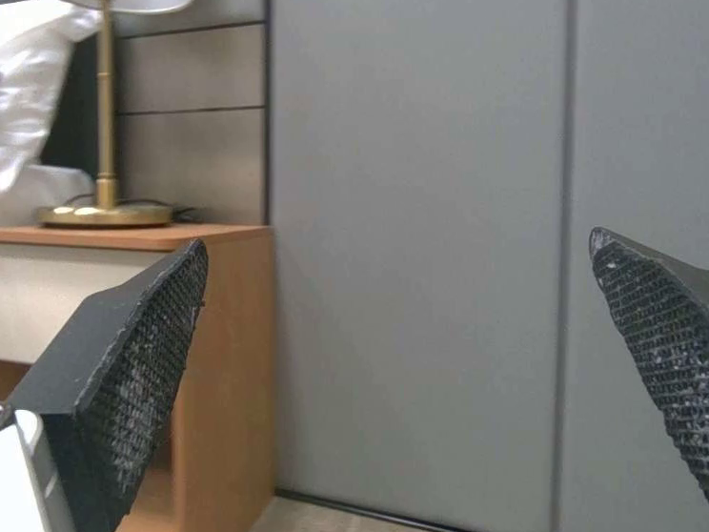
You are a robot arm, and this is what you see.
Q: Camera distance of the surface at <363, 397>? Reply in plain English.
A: In camera coordinates, the surface at <363, 397> has a depth of 87.0 centimeters.
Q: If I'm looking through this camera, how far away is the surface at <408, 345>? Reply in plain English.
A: The distance between the lens and the surface at <408, 345> is 82.2 centimeters.
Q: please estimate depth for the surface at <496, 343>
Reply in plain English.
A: The surface at <496, 343> lies at roughly 76.7 centimeters from the camera.
